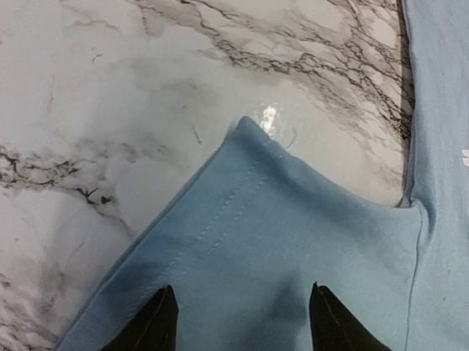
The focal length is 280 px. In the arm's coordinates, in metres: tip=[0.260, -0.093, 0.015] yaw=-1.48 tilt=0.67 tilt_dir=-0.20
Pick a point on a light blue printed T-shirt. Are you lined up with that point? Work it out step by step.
Light blue printed T-shirt: pixel (260, 228)
Spot straight below the gripper: (239, 297)
Gap right in the image ≈ 0.008 m
Gap up in the image ≈ 0.026 m
Image right, in the arm's axes = (cos(yaw), sin(yaw)) = (cos(-1.48), sin(-1.48)) = (0.091, -0.996)
Image up, in the arm's axes = (-sin(yaw), cos(yaw)) = (0.996, 0.091)
Move = gap right × image right + gap up × image up = 0.008 × (0.091, -0.996) + 0.026 × (0.996, 0.091) = (0.027, -0.006) m
New position = tip + move = (0.260, -0.093) + (0.027, -0.006) = (0.287, -0.099) m
Length of the move = √(0.027² + (-0.006)²) = 0.028 m
Lined up (within 0.02 m)? 0.028 ≥ 0.02, so no
